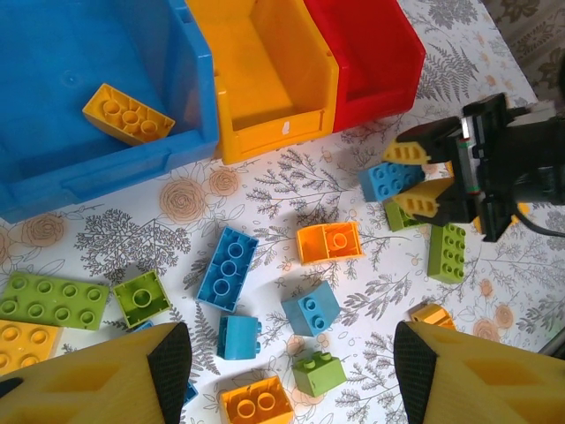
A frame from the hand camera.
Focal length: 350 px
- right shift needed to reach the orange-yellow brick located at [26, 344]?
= no
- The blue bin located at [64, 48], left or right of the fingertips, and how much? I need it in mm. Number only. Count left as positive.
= 198
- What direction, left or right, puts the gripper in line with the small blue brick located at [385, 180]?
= right
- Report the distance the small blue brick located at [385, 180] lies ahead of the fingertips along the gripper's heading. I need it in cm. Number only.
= 23.0
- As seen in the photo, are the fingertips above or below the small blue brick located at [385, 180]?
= below
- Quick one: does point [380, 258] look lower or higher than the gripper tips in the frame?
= higher
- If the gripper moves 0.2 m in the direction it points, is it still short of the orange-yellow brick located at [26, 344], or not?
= no
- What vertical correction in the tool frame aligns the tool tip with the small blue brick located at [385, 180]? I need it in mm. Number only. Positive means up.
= -41
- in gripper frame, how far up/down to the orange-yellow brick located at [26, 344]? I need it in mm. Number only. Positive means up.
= -101
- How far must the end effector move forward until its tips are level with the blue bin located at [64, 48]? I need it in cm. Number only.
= 26.2
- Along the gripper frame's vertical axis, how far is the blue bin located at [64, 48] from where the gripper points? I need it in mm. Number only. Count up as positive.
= 71
